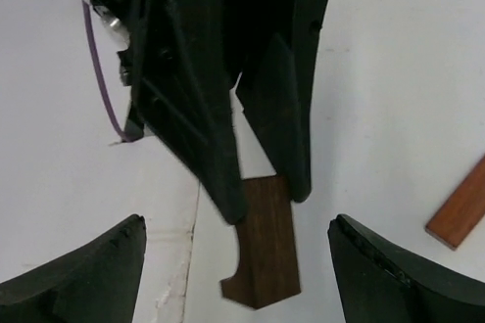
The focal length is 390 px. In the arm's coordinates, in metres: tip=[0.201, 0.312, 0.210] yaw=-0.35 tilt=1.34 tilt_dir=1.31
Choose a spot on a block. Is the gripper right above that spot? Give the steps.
Block: pixel (266, 251)
Going straight down, the gripper lands at: (261, 246)
Gap right in the picture ≈ 0.000 m
Gap up in the picture ≈ -0.001 m
Picture right, in the arm's axes = (cos(yaw), sin(yaw)) = (cos(-0.35), sin(-0.35)) = (0.939, -0.343)
Picture up, in the arm's axes = (-sin(yaw), cos(yaw)) = (0.343, 0.939)
Move = gap right · picture right + gap up · picture up = 0.000 · (0.939, -0.343) + (-0.001) · (0.343, 0.939) = (0.000, -0.001) m
Goal = tip + move = (0.201, 0.312) + (0.000, -0.001) = (0.201, 0.311) m
Length of the move = √(0.000² + (-0.001)²) = 0.001 m
Lined up (within 0.02 m)? 0.001 < 0.02, so yes
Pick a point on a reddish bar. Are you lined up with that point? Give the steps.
Reddish bar: pixel (473, 199)
Going straight down, the gripper lands at: (261, 246)
Gap right in the picture ≈ 0.127 m
Gap up in the picture ≈ 0.071 m
Picture right, in the arm's axes = (cos(yaw), sin(yaw)) = (cos(-0.35), sin(-0.35)) = (0.939, -0.343)
Picture up, in the arm's axes = (-sin(yaw), cos(yaw)) = (0.343, 0.939)
Move = gap right · picture right + gap up · picture up = 0.127 · (0.939, -0.343) + 0.071 · (0.343, 0.939) = (0.144, 0.023) m
Goal = tip + move = (0.201, 0.312) + (0.144, 0.023) = (0.345, 0.335) m
Length of the move = √(0.144² + 0.023²) = 0.146 m
Lined up (within 0.02 m)? 0.146 ≥ 0.02, so no
